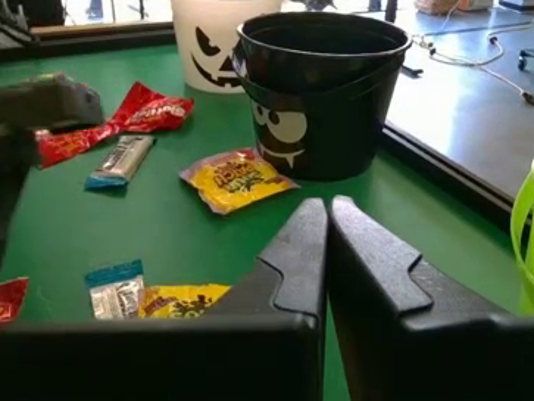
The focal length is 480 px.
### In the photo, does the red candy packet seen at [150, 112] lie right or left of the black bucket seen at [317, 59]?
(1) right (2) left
2

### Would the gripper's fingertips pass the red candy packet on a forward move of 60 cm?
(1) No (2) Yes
2

